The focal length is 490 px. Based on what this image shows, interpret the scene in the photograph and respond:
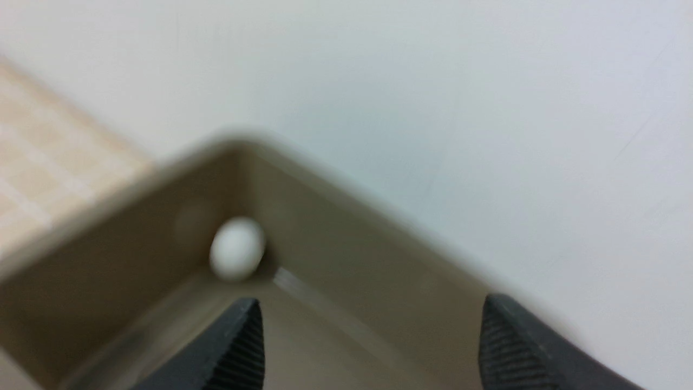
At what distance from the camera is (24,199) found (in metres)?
0.40

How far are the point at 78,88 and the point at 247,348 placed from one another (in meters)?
0.50

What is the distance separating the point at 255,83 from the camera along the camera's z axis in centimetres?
36.5

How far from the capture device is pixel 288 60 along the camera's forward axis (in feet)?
1.11

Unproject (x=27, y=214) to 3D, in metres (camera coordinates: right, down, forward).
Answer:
(-0.261, 0.008, 0.390)

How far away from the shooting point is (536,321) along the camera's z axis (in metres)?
0.10

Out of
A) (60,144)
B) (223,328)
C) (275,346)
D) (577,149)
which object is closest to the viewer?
(223,328)

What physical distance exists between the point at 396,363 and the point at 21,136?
39.4cm

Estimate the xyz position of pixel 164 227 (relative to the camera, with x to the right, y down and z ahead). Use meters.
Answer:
(-0.132, 0.016, 0.336)

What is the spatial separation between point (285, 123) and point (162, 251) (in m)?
0.13

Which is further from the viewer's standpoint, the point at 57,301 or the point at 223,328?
the point at 57,301

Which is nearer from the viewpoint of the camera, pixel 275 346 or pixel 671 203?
pixel 671 203

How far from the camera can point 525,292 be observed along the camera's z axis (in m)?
0.34

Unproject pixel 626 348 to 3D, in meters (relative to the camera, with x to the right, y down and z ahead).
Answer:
(0.174, 0.093, 0.319)

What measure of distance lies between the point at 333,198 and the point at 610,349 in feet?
0.69

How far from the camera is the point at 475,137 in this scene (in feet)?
0.98

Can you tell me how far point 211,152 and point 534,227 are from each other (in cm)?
22.6

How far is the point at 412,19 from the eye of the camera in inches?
11.09

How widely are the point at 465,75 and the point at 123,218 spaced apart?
224 millimetres

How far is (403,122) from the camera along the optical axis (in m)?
0.32

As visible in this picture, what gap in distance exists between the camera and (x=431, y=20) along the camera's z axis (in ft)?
0.91

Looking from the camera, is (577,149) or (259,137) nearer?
(577,149)

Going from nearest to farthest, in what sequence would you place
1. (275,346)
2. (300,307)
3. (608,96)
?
(608,96) < (275,346) < (300,307)
